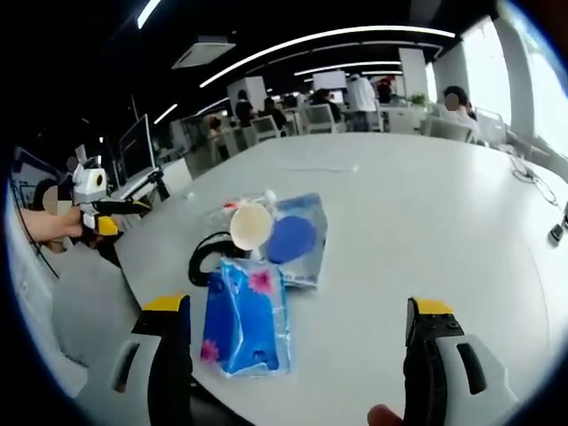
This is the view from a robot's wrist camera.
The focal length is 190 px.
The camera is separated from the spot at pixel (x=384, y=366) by 12.9 cm.
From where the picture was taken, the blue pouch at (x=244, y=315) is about 18.2 cm away.
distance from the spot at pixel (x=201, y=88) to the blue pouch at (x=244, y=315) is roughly 601.5 cm
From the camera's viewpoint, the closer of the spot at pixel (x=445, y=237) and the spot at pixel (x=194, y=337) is the spot at pixel (x=194, y=337).
